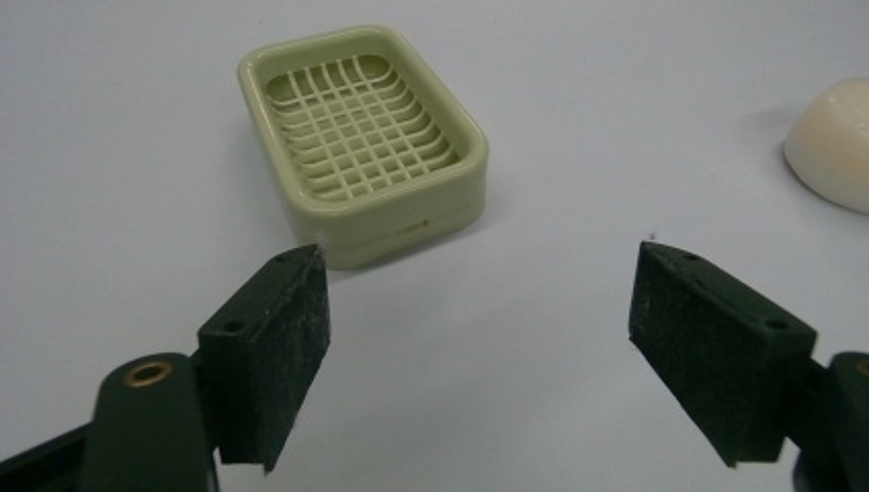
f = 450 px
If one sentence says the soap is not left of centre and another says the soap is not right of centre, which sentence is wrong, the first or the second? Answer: the second
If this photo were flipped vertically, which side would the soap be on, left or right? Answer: right
